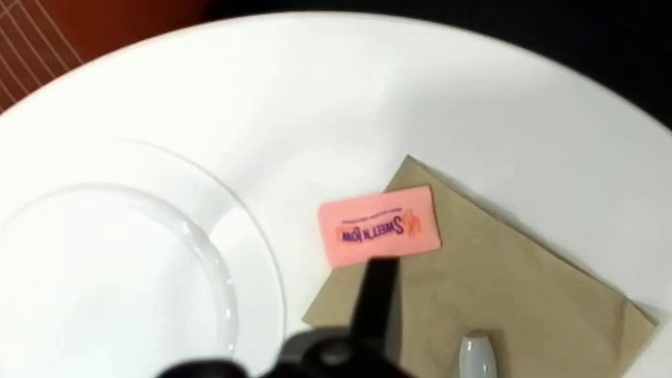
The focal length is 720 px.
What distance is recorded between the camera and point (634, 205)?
360mm

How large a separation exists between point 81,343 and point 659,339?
316 mm

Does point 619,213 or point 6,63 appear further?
point 6,63

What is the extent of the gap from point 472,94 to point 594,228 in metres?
0.096

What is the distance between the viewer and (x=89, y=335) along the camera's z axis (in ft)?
1.370

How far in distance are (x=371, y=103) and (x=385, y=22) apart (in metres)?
0.041

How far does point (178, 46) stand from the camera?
0.382m

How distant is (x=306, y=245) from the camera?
0.392 m

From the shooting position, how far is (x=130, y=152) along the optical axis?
398 mm

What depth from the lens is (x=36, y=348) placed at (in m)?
0.424

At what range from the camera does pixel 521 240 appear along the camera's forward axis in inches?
14.57

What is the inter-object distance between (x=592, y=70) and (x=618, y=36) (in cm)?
6.6

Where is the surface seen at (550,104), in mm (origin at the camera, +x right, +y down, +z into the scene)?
(110, -44, 359)

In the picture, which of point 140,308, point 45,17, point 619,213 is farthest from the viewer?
point 45,17

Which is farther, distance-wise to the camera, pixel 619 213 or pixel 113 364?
pixel 113 364

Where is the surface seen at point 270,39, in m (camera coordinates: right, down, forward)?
(-0.032, -0.075, 0.375)

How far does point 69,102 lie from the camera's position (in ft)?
1.300

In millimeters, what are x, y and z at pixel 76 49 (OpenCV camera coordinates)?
(-227, -125, 694)

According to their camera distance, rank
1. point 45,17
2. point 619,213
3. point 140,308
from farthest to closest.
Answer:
point 45,17 > point 140,308 > point 619,213

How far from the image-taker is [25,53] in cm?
69.5

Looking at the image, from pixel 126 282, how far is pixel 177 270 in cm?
2.9

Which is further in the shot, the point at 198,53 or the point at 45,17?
the point at 45,17

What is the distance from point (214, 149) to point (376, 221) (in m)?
0.092
